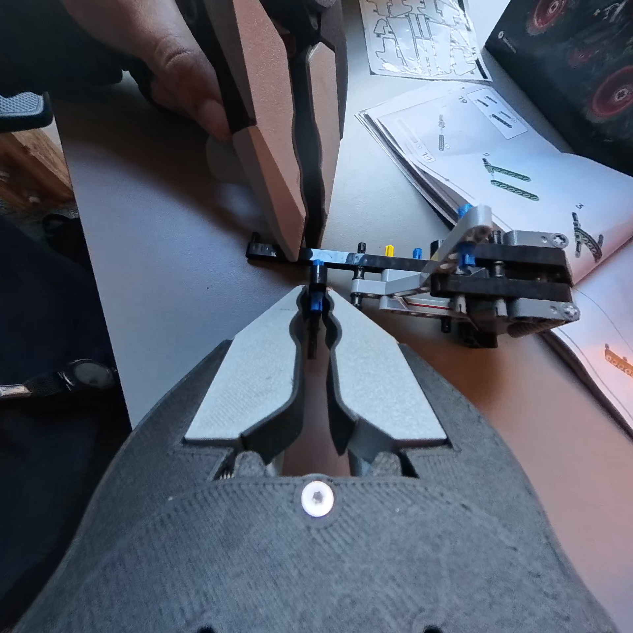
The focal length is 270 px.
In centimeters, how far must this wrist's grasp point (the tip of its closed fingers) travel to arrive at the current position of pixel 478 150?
18.1

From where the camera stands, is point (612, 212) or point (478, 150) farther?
point (478, 150)

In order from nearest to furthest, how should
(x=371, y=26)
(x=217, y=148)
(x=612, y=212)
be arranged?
(x=217, y=148) → (x=612, y=212) → (x=371, y=26)

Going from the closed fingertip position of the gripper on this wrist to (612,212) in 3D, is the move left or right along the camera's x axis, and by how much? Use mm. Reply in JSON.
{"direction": "right", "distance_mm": 196}

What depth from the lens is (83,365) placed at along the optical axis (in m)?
0.171

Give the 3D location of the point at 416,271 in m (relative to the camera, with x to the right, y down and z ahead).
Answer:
(0.054, -0.024, 0.143)

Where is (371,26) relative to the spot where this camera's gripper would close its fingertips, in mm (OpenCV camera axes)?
(49, -242, 82)

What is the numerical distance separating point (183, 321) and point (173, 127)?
5.35 inches

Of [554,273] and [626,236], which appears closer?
[554,273]

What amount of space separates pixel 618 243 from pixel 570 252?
2.01 inches

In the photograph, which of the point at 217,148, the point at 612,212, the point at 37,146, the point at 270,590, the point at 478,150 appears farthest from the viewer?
the point at 37,146

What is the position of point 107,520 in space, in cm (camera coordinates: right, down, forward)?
(-3.9, 3.8, 5.0)

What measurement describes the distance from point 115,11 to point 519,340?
0.270 meters

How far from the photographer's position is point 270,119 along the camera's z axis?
111mm

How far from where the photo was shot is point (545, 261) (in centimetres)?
11.5

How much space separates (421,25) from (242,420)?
36.3 cm

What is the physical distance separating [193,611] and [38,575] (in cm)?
21.7

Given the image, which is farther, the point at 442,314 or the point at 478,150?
the point at 478,150

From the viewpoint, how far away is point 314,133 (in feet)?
0.442

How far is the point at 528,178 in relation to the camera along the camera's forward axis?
18.6 cm

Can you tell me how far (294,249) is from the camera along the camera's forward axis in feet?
0.471

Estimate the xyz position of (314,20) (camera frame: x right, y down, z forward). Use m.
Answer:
(-0.001, -0.137, 0.123)

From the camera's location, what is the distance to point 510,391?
162 millimetres

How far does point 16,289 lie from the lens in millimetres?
165

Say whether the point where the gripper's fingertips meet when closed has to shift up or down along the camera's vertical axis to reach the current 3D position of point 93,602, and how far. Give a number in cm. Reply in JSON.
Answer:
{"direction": "down", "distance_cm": 5.5}

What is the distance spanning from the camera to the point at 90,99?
0.176 m

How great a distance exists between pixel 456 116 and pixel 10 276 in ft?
1.107
